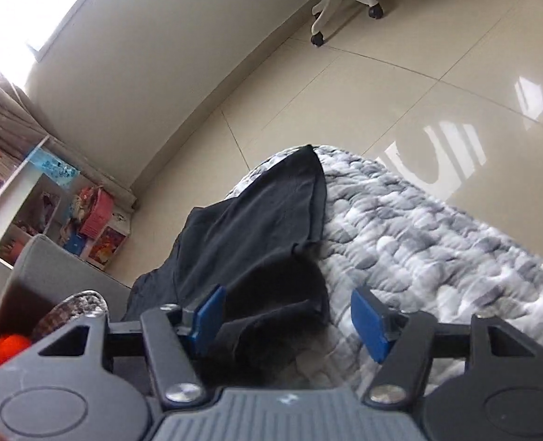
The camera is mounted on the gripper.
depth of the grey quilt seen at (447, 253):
16.5cm
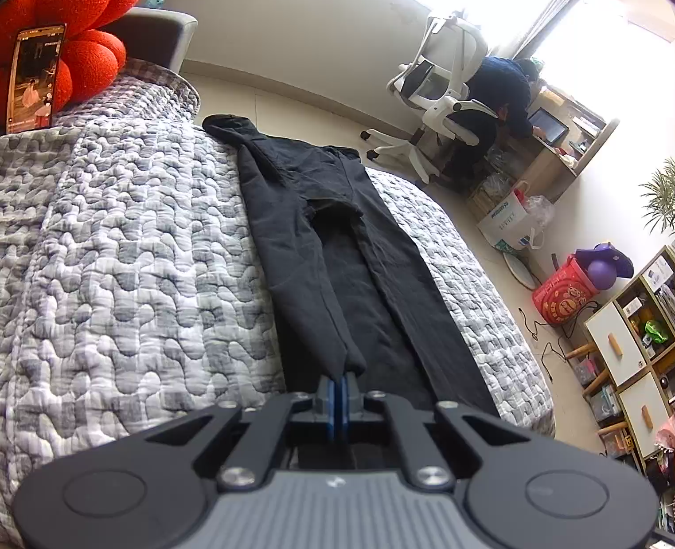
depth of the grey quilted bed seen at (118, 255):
21.4cm
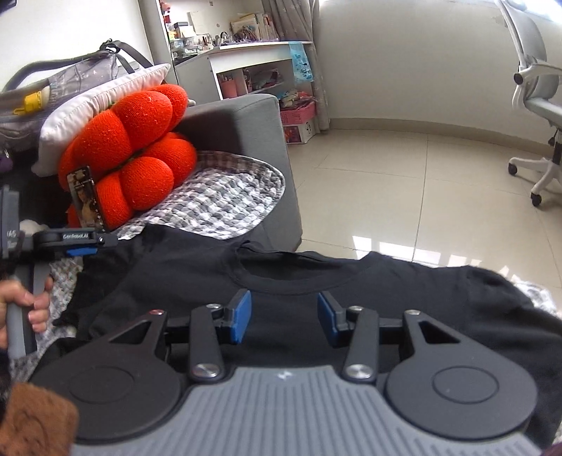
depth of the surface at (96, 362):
5.1cm
